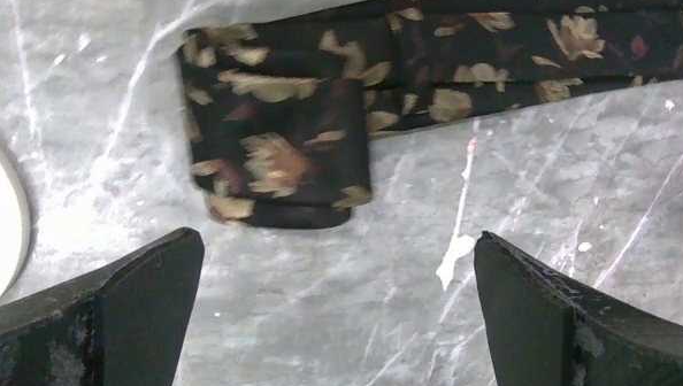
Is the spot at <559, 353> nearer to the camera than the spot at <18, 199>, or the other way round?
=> The spot at <559, 353>
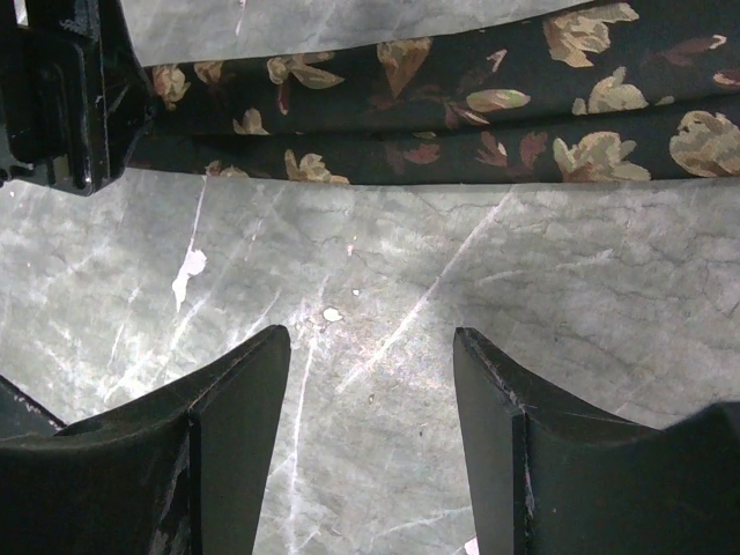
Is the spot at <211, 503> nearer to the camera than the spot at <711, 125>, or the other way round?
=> The spot at <211, 503>
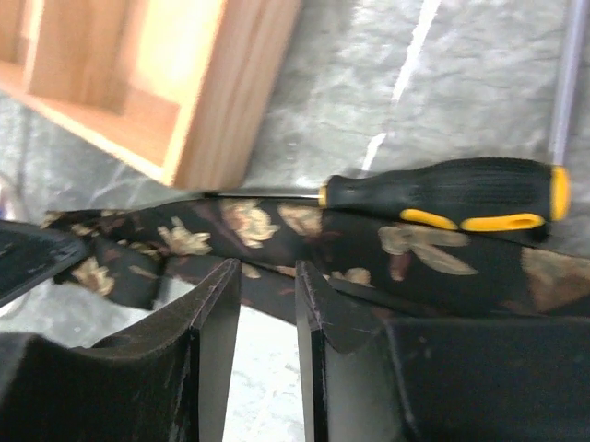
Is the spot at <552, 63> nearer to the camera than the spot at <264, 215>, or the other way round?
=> The spot at <552, 63>
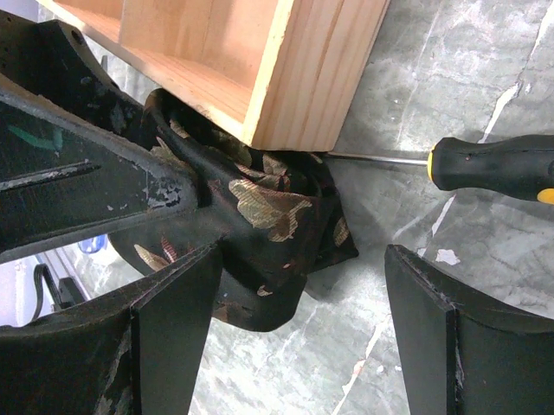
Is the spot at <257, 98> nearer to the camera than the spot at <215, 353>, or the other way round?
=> The spot at <257, 98>
